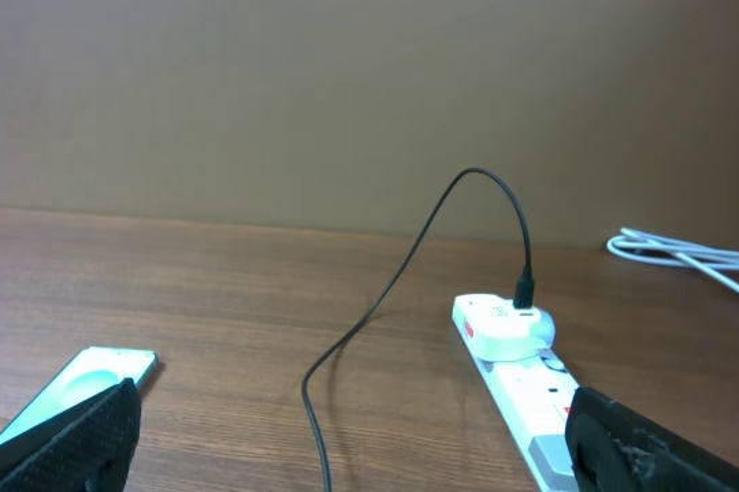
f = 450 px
[request] Robot self-check: advance 9 cm in gripper direction; still short of the phone? (yes/no)
[reply] Yes
[request] Tell me which way, left or right, the TCP should go for the phone.
[reply] Left
